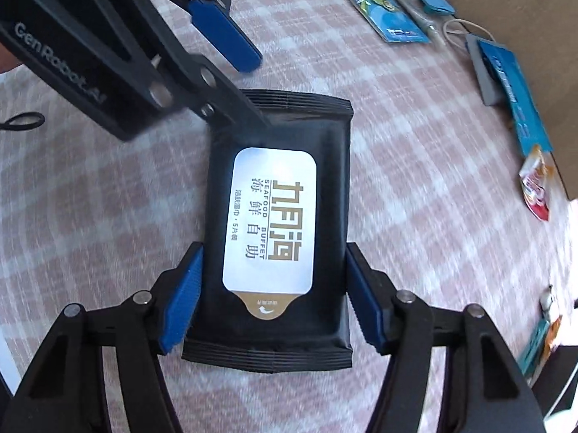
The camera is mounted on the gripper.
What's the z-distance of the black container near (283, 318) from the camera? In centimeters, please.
12.1 centimeters
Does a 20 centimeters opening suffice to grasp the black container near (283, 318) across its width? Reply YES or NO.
YES
